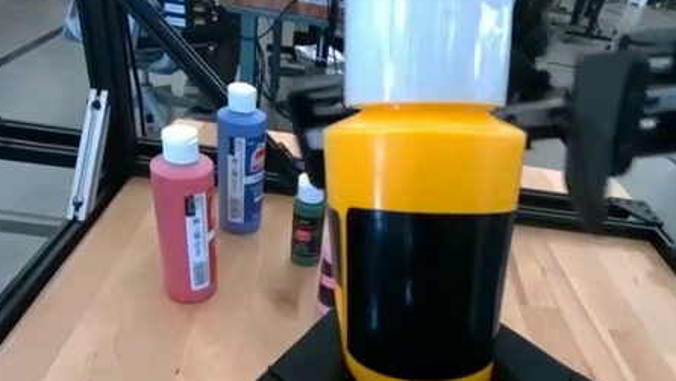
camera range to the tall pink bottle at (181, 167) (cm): 39.3
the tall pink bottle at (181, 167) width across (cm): 4.7
